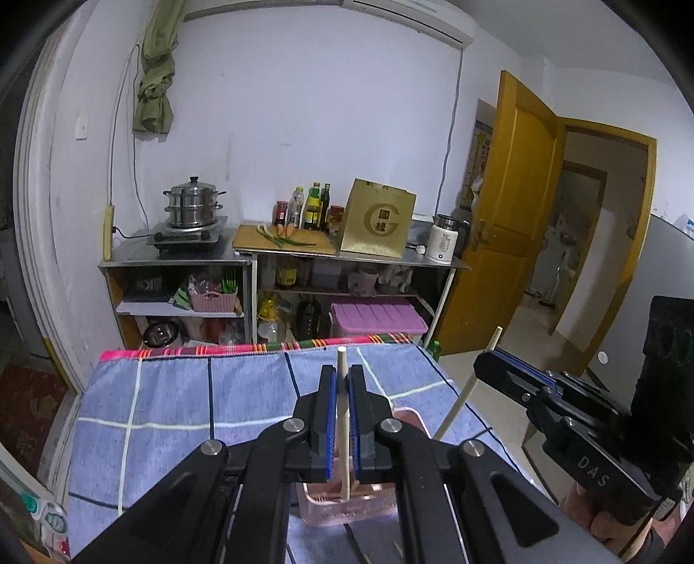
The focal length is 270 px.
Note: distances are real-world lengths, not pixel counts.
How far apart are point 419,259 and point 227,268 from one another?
91.2 cm

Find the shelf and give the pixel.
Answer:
(282, 256)

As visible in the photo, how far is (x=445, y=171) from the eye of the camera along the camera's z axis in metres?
1.502

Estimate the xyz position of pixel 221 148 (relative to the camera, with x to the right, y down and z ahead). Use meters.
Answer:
(-0.654, -0.826, 1.136)

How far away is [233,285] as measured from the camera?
1101 millimetres

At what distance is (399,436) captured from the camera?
0.073m

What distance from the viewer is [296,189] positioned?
1348 millimetres

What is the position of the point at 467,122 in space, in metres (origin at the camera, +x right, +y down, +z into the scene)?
(0.827, -1.216, 1.337)

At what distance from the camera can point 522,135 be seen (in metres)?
1.076

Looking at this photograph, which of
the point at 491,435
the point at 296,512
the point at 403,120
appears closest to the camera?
the point at 296,512

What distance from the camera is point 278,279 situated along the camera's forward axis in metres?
1.453

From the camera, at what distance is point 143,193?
1.094 m

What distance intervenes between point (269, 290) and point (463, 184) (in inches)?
57.19

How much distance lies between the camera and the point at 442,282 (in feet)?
4.772

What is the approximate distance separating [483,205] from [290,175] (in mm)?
1080

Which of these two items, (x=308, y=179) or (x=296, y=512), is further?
(x=308, y=179)

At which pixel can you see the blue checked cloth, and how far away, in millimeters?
(174, 404), 376 millimeters

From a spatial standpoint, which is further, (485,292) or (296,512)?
(485,292)

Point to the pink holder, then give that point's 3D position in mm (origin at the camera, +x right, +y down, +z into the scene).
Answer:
(347,508), at (4, 236, 241)

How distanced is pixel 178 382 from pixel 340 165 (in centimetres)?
134.8
